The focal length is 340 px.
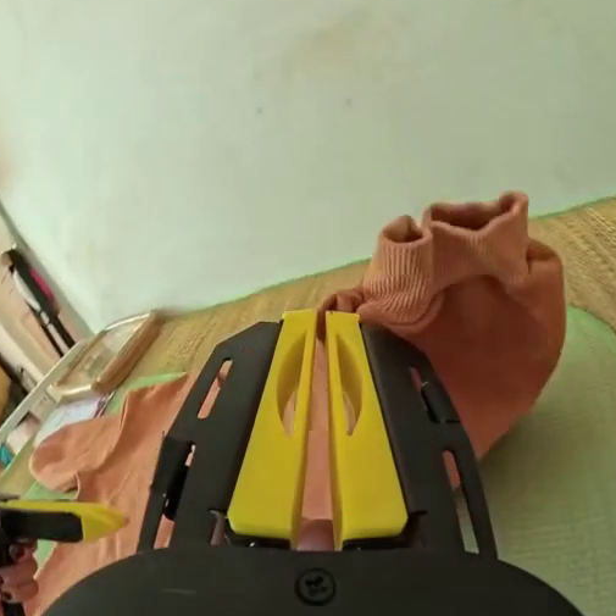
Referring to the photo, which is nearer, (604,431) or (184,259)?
(604,431)

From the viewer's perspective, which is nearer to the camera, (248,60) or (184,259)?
(248,60)

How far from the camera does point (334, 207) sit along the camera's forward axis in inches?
32.88

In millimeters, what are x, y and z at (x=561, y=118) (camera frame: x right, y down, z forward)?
(542, -416, 554)

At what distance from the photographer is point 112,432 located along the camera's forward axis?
2.443ft

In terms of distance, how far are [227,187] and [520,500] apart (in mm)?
905

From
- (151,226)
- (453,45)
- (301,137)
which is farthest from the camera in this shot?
(151,226)

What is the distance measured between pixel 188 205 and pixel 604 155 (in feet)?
3.558

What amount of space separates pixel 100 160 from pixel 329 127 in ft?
2.390

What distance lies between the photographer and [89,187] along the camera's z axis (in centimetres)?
98.5

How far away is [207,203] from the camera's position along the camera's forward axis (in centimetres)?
91.8

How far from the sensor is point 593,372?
1.140 ft

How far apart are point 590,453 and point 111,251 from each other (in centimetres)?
138.7

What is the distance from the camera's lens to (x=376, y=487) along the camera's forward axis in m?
0.065

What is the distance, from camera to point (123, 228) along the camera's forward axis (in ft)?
3.453

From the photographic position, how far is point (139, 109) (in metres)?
0.792

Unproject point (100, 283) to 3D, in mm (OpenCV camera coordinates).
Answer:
(-843, -106, 1252)

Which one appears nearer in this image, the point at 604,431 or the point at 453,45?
the point at 604,431

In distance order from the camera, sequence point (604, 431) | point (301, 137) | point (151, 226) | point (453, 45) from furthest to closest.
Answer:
1. point (151, 226)
2. point (301, 137)
3. point (453, 45)
4. point (604, 431)

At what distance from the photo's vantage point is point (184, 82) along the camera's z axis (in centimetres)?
72.5

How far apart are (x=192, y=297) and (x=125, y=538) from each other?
2.685ft

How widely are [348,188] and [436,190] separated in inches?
8.20

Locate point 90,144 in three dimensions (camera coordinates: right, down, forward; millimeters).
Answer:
(-681, -516, 889)
